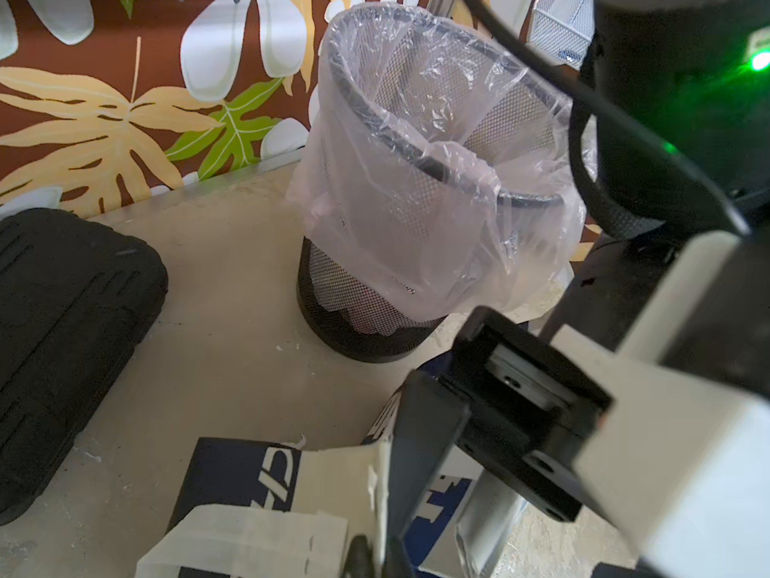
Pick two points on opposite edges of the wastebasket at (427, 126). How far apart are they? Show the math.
Actual size ≈ 27.3 cm
Opposite edges: (416, 8), (447, 314)
Apparent size = √((447 − 416)² + (314 − 8)²) = 308 px
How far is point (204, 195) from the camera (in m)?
0.54
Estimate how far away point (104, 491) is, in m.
0.34
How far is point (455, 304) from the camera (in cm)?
33.7
